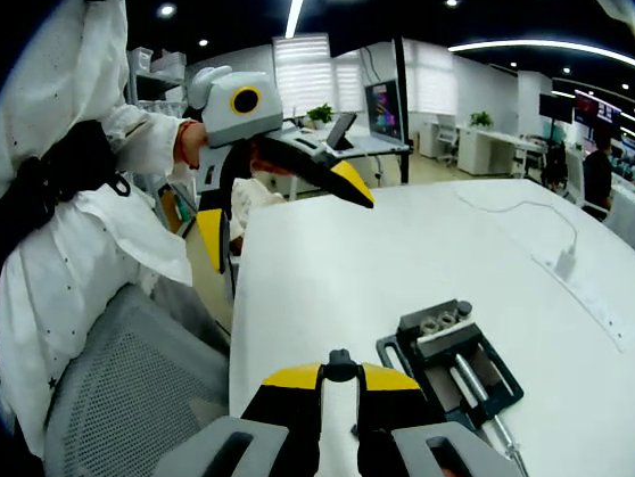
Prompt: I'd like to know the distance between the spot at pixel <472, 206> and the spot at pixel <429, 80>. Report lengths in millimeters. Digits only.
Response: 4695

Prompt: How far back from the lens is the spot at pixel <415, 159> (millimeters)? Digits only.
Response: 3985

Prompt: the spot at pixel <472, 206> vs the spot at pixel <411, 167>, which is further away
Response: spot at pixel <411, 167>

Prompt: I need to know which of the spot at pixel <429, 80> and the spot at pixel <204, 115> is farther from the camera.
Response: spot at pixel <429, 80>

